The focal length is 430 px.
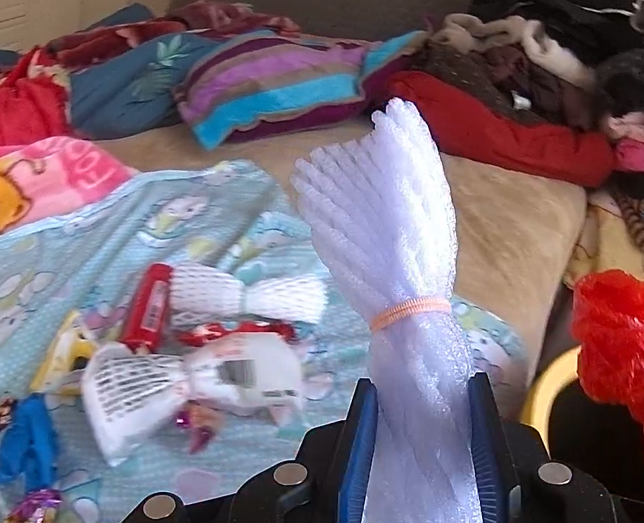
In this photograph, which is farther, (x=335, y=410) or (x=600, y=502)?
(x=335, y=410)

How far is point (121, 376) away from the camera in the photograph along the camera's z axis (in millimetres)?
252

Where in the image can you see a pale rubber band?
(409,310)

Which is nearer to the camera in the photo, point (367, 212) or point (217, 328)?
point (367, 212)

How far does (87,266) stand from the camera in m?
0.399

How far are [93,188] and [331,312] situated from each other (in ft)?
1.315

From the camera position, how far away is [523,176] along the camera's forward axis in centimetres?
77.3

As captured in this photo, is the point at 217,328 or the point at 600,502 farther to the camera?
the point at 217,328

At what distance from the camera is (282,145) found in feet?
2.530

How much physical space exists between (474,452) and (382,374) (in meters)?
0.036

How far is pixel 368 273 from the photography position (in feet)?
0.439

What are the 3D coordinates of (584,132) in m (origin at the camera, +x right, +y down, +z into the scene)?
(0.554, -0.295, 0.789)

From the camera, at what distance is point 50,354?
0.298 m

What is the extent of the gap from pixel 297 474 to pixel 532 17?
1085 millimetres

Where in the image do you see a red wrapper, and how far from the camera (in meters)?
(150,307), 0.355 meters

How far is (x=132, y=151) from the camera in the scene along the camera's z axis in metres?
0.731

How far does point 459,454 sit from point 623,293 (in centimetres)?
13.5

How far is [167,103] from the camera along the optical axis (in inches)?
33.14

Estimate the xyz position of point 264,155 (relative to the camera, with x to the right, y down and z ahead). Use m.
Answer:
(-0.103, -0.181, 0.729)
